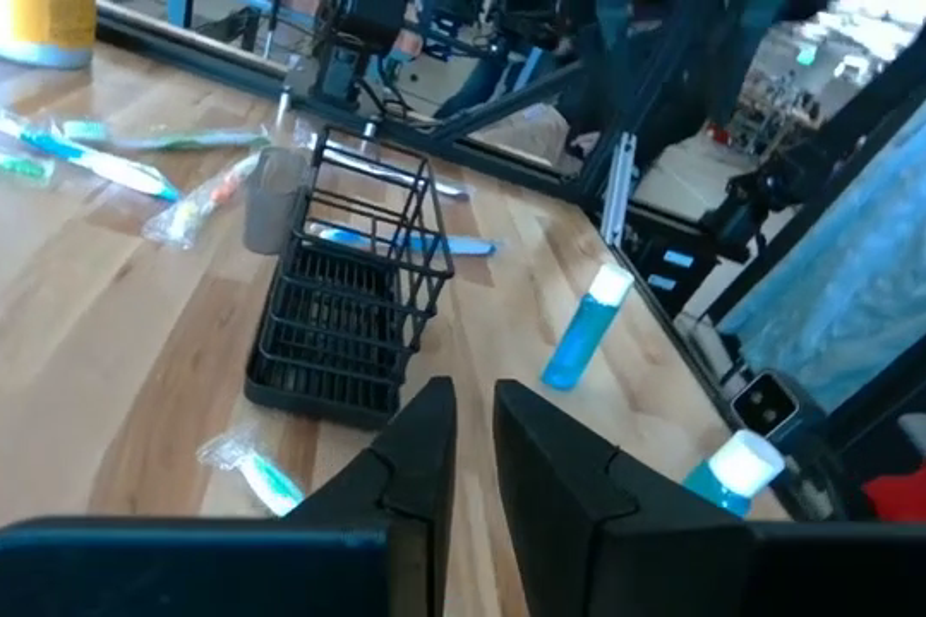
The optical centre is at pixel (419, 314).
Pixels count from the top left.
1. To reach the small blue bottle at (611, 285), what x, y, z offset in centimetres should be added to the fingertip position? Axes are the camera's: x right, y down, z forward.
(11.3, -3.7, 24.6)
